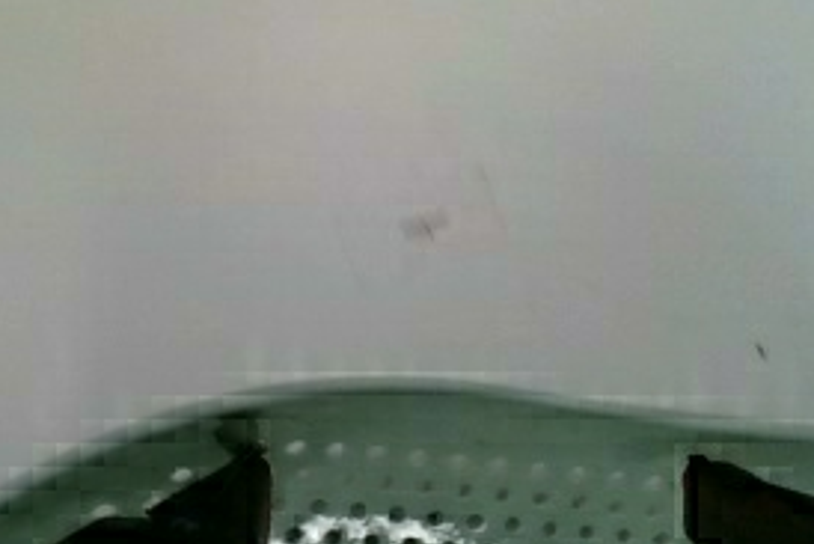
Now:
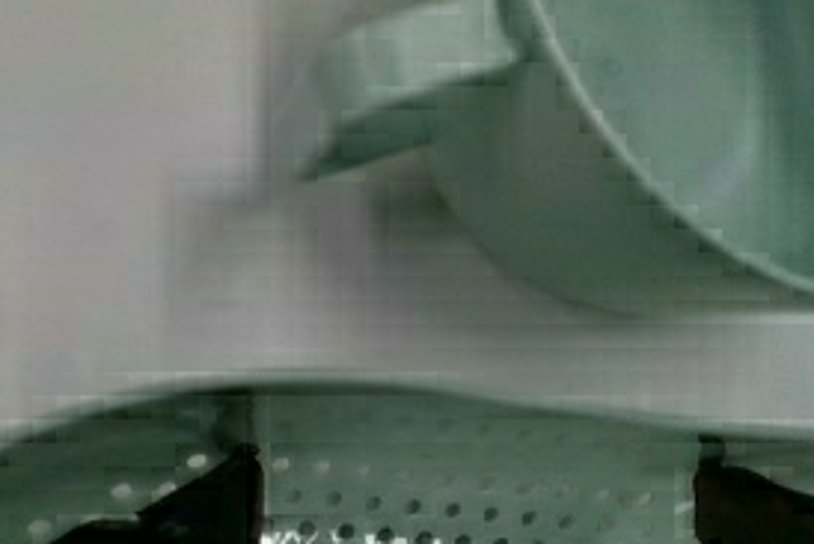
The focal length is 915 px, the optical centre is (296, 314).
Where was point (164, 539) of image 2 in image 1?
on the gripper
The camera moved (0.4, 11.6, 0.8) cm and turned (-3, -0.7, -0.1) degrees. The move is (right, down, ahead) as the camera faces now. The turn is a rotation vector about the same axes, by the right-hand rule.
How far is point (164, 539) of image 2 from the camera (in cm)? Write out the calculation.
Match in image 1: it moves with the camera, so can't triangulate
Estimated depth ≈ 12.0 cm
